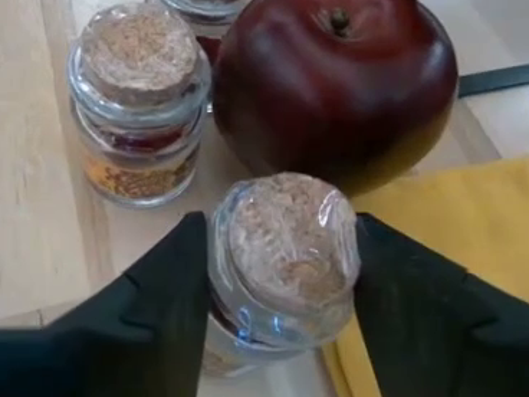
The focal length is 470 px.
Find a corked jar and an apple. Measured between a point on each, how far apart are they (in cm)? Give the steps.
Corked jar: at (282, 258), depth ~ 9.5 cm
Apple: at (338, 64), depth ~ 11.5 cm
Gap in the image plane ~ 4.6 cm
Depth gap = 11.5 - 9.5 = 2.0 cm
Distance = sqrt(gap in the image plane**2 + depth gap**2) = sqrt(4.6**2 + 2.0**2) = 5.0 cm
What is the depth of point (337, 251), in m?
0.10
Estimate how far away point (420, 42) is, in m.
0.12
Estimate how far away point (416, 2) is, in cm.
12.8
